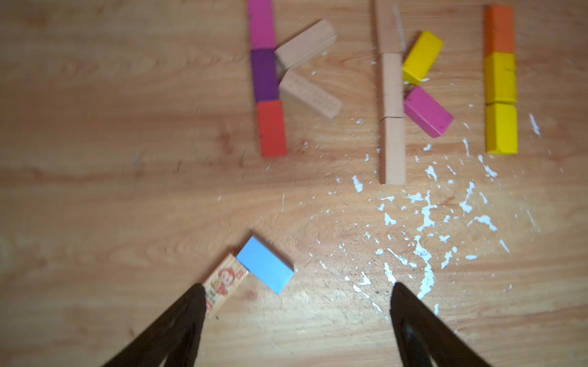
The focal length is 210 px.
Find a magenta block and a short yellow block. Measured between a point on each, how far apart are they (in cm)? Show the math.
Magenta block: at (423, 110), depth ≈ 25.1 cm
Short yellow block: at (499, 64), depth ≈ 26.5 cm
Difference in the image plane ≈ 12.3 cm
Depth difference = 26.5 − 25.1 = 1.4 cm
Straight-line distance = √(difference in the image plane² + depth difference²) = √(12.3² + 1.4²) = 12.4 cm
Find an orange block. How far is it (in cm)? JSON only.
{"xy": [499, 16], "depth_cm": 27.3}
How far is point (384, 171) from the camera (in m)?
0.245
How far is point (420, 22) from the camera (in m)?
0.276
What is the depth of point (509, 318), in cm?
25.5
